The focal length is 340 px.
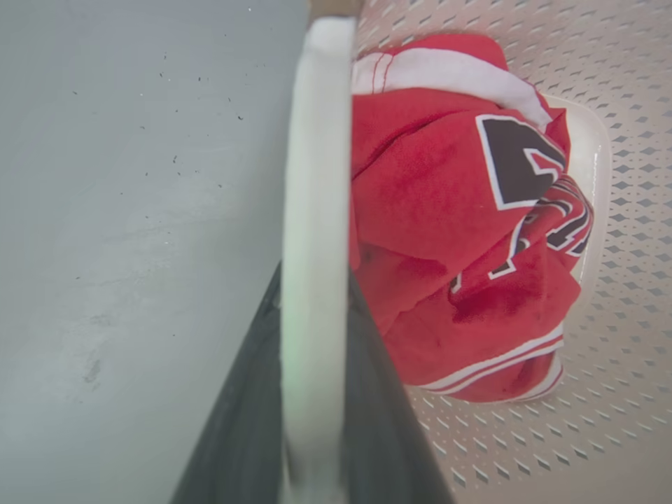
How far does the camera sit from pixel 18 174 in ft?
0.740

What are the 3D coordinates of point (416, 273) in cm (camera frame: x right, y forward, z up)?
(4.0, 17.3, -1.0)

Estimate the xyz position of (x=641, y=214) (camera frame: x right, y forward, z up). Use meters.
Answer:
(0.253, 0.284, 0.031)

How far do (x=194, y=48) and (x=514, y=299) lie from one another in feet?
0.867

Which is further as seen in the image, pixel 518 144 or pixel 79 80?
pixel 79 80

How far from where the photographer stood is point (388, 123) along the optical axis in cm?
17.4

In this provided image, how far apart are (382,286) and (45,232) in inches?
9.40

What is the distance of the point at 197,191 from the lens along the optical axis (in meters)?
0.247

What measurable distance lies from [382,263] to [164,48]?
216 millimetres

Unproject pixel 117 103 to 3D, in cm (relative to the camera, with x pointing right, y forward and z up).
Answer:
(-15.5, 23.2, 10.5)

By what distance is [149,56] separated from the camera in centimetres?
23.1

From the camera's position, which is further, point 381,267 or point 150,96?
point 150,96

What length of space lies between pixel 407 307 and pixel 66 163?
25.2 centimetres

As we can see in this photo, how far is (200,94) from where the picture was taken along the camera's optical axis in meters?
0.240

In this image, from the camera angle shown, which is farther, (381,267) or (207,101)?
(207,101)

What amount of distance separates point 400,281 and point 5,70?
0.297 meters

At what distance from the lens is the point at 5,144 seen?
0.725 feet

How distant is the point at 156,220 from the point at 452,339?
21.4cm

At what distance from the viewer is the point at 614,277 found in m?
0.298

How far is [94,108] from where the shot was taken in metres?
0.229

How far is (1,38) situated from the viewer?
0.686 ft
